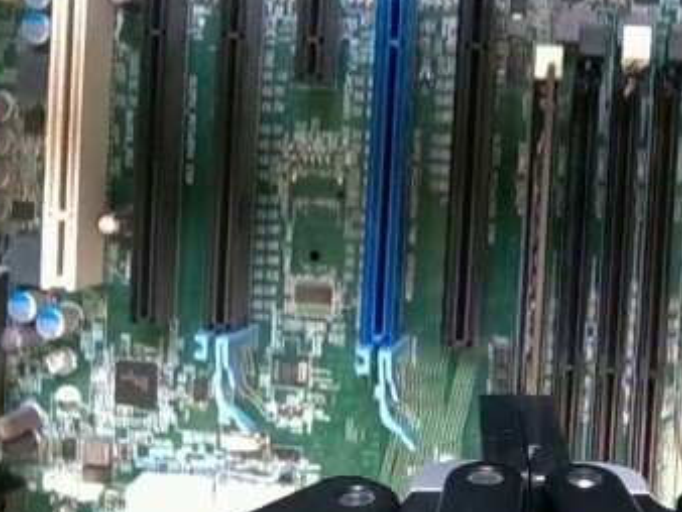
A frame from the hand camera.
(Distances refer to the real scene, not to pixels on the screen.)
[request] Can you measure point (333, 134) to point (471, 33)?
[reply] Close to 4.5 cm.
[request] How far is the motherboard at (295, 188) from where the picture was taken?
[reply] The depth is 21.3 cm.
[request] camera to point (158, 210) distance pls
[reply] Close to 21.3 cm.
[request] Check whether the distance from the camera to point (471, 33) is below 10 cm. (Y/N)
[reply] N.
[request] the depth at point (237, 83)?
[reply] The camera is 20.6 cm from point (237, 83).
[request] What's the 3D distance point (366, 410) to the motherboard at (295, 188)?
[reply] It comes to 6.2 cm.
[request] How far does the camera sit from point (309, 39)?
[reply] Depth: 19.8 cm.
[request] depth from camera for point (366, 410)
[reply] Roughly 21.5 cm.
